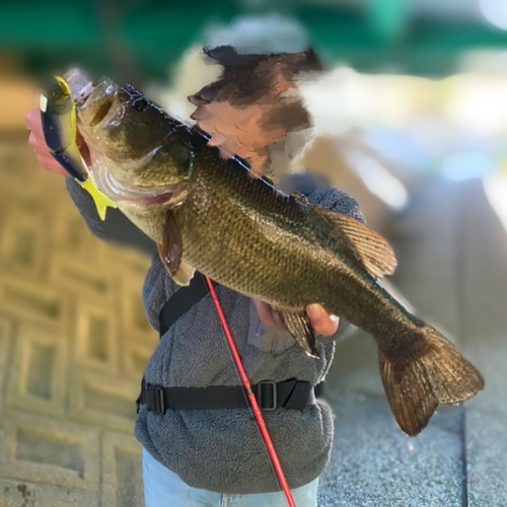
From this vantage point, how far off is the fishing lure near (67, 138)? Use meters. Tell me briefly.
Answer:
The depth is 1.27 m.
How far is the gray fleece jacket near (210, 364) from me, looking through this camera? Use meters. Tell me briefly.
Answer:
Around 1.49 m.
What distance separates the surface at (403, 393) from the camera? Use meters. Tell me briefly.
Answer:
1.39 m, roughly.
